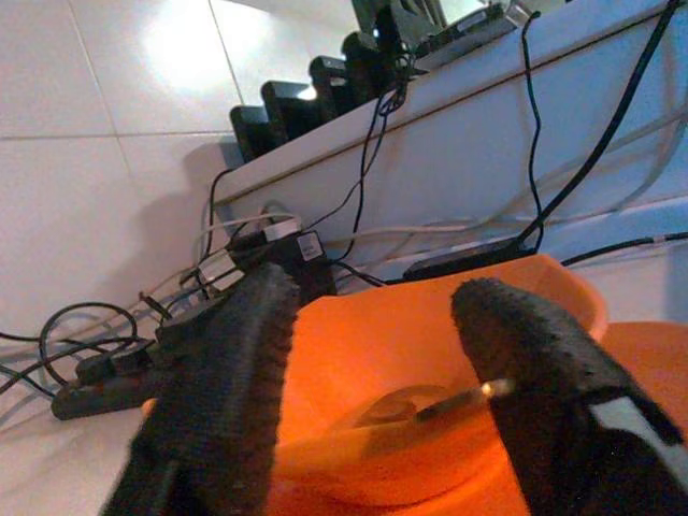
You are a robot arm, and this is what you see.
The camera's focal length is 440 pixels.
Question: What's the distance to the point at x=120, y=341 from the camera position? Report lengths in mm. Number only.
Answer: 518

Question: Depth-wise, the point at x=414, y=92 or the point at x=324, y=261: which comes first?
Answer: point at x=414, y=92

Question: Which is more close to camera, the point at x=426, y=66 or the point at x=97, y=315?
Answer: point at x=426, y=66

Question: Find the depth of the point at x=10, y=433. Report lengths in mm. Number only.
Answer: 481

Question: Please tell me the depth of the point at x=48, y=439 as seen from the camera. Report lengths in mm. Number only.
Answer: 426

